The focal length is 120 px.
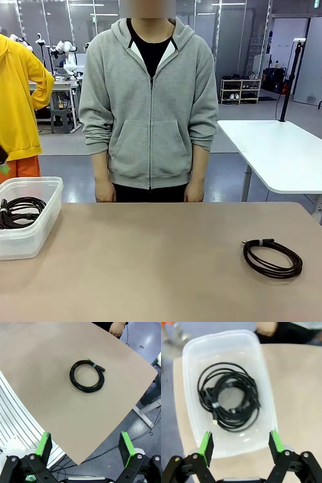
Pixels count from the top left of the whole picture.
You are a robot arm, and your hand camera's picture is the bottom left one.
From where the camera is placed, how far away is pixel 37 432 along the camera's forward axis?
1.886 ft

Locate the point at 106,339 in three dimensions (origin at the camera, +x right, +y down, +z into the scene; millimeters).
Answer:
(142, -346, 593)

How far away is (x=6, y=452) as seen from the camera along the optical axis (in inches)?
16.81

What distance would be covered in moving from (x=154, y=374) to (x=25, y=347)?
0.70 meters

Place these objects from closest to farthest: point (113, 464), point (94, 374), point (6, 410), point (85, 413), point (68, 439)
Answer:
point (68, 439) < point (85, 413) < point (94, 374) < point (6, 410) < point (113, 464)

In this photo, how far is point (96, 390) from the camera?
0.49 meters

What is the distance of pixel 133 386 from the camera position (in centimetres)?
50.8

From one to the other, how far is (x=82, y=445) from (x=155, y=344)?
2.40m

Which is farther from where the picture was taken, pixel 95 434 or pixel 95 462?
pixel 95 462

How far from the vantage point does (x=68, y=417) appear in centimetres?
45.7

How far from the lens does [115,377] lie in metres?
0.52

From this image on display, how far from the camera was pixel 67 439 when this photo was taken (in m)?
0.43

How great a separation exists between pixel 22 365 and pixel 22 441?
15.15 inches

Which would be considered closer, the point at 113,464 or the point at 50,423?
the point at 50,423

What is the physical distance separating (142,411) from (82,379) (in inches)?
41.47

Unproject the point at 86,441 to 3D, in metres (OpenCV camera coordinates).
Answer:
(0.022, 0.144, 0.430)

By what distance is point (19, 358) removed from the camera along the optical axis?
1.782ft
